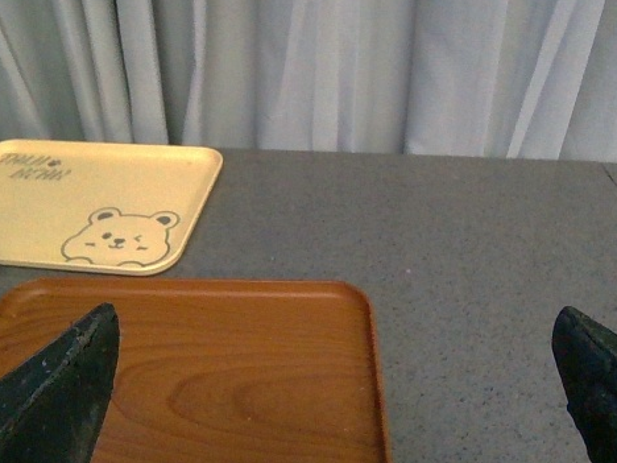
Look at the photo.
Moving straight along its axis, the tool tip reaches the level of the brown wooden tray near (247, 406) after 6 in.
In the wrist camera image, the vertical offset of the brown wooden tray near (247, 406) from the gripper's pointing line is 9 in down.
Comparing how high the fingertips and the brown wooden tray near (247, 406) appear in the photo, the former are higher.
